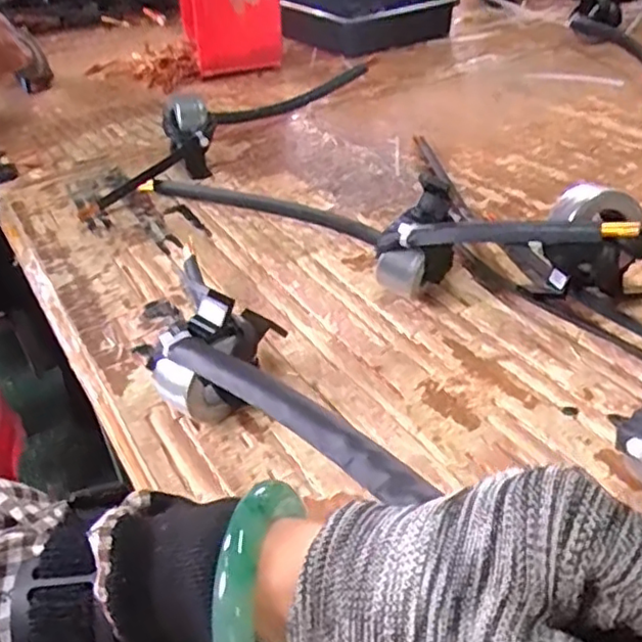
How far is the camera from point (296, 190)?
0.711m

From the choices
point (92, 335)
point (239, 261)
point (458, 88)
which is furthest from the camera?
point (458, 88)

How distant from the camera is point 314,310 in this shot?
54.5cm

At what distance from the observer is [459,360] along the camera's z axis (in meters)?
0.483

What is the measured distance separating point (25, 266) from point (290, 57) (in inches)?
24.43

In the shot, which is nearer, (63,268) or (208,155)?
(63,268)

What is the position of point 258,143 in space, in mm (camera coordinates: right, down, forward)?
(-79, -223, 827)

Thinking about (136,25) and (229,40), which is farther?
(136,25)

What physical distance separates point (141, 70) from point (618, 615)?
104.5 centimetres

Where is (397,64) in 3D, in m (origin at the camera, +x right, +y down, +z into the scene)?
(0.113, -0.380, 0.985)

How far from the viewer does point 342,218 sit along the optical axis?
657 mm

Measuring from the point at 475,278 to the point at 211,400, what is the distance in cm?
25.9

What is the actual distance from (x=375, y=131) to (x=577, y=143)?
0.234 meters

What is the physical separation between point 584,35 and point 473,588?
1040 millimetres

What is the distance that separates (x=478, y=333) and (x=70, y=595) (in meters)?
0.374

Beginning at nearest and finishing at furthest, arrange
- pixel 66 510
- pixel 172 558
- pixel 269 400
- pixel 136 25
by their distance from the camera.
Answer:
1. pixel 172 558
2. pixel 66 510
3. pixel 269 400
4. pixel 136 25

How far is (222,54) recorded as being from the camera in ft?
3.242

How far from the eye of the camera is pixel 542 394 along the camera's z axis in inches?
17.79

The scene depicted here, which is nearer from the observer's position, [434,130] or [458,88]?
[434,130]

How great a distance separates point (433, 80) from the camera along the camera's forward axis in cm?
95.8

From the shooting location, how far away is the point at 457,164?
743 millimetres

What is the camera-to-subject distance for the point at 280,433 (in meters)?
0.446

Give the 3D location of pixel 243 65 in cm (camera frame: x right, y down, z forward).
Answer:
(-12.0, -39.6, 102.1)
